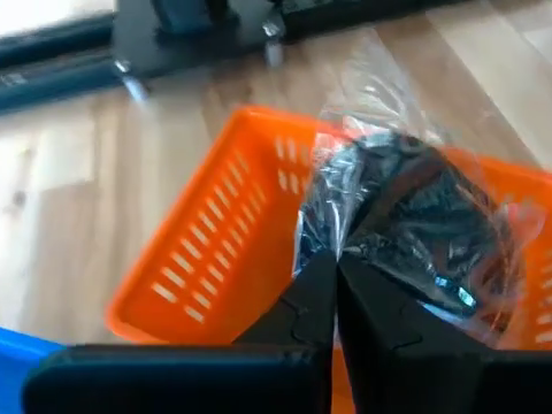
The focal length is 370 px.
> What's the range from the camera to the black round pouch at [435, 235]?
4.9 inches
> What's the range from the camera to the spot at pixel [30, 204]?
11.6 inches
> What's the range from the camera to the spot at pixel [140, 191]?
11.3 inches
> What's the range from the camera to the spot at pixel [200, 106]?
12.6 inches
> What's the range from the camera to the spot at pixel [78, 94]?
13.6 inches
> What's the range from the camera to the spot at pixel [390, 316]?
2.6 inches
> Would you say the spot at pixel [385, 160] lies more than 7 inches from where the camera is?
no
